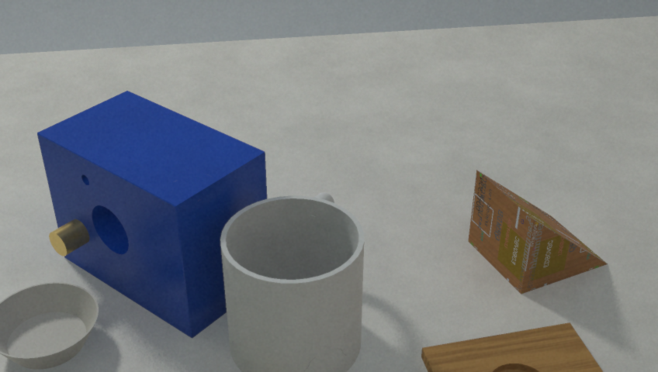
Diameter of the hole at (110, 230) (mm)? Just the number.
35
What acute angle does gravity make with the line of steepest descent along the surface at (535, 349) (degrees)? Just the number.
90
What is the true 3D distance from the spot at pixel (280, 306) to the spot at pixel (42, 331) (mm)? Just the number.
169
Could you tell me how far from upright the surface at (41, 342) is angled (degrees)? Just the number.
90
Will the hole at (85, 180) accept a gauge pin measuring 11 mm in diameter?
no
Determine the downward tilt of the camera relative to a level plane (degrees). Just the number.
34
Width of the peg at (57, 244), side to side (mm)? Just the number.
18
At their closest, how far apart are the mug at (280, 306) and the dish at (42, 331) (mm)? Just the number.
79
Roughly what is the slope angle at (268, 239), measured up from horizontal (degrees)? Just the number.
90
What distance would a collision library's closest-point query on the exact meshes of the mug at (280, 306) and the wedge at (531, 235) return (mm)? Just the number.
100
